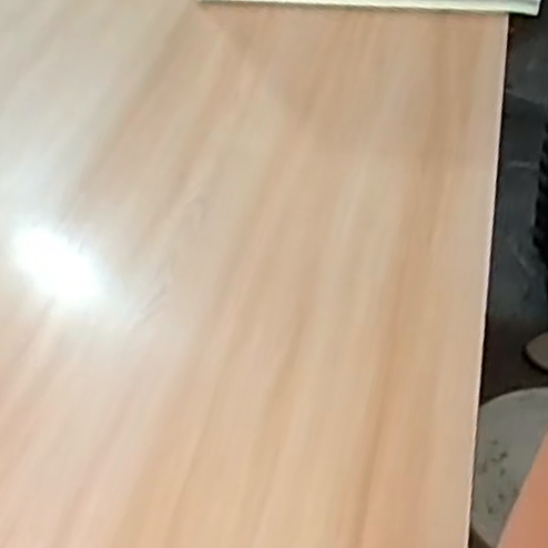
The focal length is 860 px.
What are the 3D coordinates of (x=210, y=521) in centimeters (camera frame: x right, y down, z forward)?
(-3.9, 14.9, 50.7)

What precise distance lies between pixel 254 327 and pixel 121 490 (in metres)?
0.166

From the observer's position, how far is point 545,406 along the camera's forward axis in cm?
93.1

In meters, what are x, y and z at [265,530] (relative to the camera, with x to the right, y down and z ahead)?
(-0.005, 0.153, 0.503)

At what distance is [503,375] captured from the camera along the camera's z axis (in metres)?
1.496

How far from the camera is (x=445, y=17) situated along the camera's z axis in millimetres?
950

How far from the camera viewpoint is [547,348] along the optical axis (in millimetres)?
1507

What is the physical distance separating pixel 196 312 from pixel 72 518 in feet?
0.605

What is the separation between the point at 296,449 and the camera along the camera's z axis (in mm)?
552

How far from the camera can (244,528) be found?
504 millimetres

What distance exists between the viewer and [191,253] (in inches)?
25.93

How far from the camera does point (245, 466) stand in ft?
1.770

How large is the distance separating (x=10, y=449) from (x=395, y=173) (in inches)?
17.72

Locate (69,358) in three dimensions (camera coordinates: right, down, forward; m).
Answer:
(-0.141, 0.059, 0.582)

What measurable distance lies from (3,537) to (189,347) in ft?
0.613

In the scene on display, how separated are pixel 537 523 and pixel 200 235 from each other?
1.267ft

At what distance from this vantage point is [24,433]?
535 millimetres
